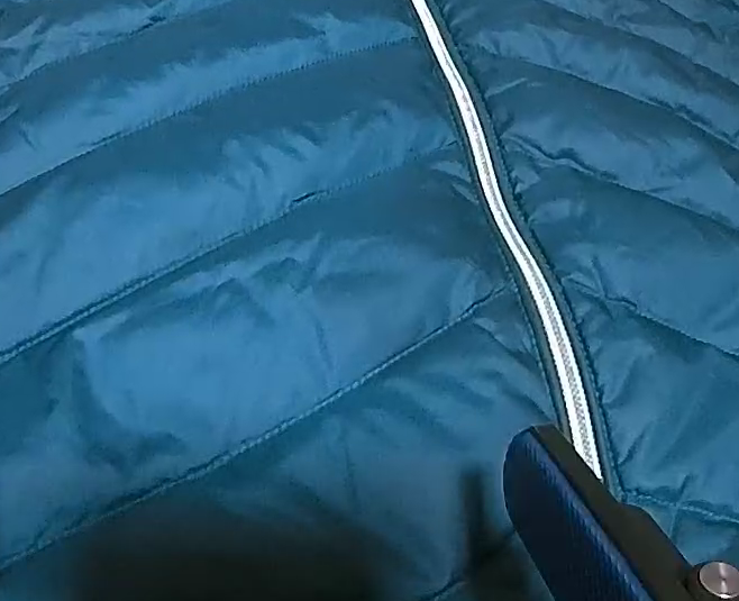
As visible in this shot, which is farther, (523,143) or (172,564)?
(523,143)

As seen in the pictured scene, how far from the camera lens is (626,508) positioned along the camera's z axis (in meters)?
0.092

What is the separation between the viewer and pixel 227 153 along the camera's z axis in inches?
7.39

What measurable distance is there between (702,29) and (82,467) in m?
0.312

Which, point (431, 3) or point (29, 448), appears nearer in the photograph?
point (29, 448)

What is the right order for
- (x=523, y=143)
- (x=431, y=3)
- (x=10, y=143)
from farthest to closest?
(x=431, y=3) > (x=523, y=143) > (x=10, y=143)

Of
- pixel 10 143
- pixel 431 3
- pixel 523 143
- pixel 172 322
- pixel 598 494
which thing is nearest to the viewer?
pixel 598 494

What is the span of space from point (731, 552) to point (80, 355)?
16.6cm

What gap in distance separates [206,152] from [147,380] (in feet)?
0.234

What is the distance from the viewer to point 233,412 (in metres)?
0.147

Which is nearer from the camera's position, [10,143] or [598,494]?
[598,494]

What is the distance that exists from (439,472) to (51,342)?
0.309 ft

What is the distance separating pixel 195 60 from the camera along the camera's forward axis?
21.0 cm

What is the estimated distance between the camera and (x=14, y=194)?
17.2cm

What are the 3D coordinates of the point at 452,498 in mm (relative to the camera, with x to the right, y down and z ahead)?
(19, 42, 143)

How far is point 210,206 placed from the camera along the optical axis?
0.177 meters

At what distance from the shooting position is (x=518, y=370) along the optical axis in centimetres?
16.3

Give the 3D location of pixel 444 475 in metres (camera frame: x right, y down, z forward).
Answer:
(0.017, 0.037, 0.145)

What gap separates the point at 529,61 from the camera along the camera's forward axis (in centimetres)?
24.6

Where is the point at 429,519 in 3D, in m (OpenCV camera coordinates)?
(0.014, 0.045, 0.140)

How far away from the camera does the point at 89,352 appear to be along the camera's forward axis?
0.492ft

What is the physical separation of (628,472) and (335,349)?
0.252 ft
